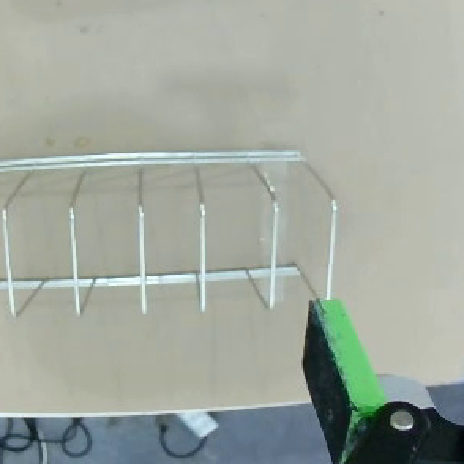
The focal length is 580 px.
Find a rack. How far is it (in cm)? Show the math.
Location: (70, 212)
Edge pixels: (83, 156), (88, 306)
Size in the image = √((88 - 83)² + (306 - 156)²) = 150 px
Physical size ≈ 11.2 cm
Depth = focal length · physical size / size in the image = 580 · 11.2 / 150 = 43.3 cm
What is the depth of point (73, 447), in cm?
149.7
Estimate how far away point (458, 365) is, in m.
0.437
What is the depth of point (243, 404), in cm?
44.4
